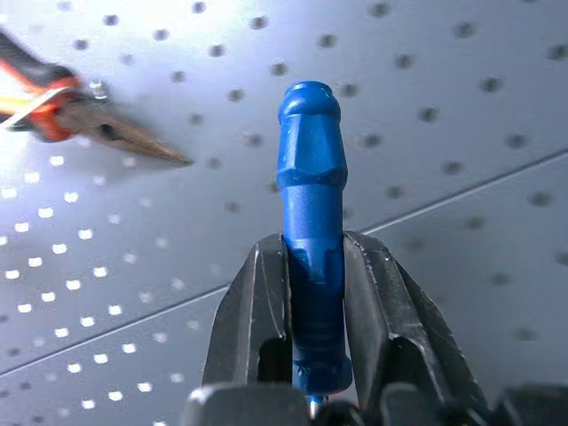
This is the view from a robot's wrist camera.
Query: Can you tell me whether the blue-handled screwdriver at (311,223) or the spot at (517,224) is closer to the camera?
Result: The blue-handled screwdriver at (311,223).
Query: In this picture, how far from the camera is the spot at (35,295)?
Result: Around 20 centimeters.
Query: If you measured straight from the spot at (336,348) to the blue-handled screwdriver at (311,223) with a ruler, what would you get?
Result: Around 3 centimeters.
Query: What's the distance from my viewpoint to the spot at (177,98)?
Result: Around 17 centimeters.
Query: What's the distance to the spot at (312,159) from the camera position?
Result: Around 9 centimeters.
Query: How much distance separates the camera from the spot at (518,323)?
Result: Around 14 centimeters.
